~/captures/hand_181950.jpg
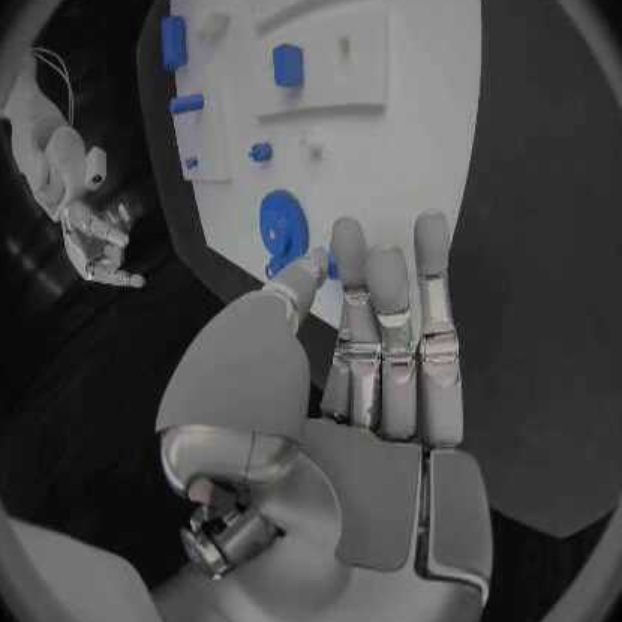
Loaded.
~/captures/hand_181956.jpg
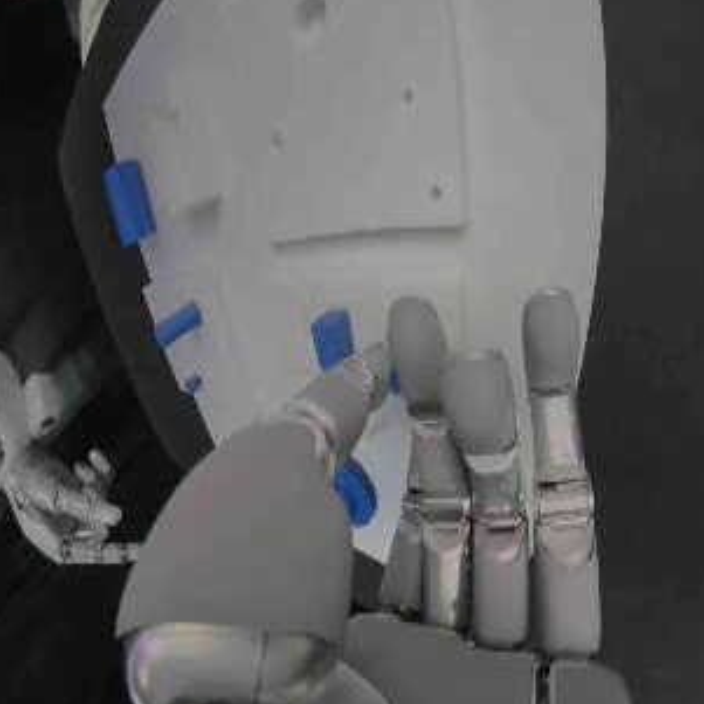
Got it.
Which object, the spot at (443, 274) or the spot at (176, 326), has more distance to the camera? the spot at (176, 326)
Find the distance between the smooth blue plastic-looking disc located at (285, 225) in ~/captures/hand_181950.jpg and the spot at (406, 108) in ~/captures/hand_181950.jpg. around 12 centimetres
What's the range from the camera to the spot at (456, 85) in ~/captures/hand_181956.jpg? around 10 centimetres
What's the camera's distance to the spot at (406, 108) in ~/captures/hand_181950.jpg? around 9 centimetres
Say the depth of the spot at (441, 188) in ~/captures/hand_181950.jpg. around 10 centimetres
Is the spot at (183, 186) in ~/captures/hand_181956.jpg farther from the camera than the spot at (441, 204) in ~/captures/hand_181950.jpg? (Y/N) Y
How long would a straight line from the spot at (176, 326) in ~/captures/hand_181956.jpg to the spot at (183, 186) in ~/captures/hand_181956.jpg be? around 9 centimetres
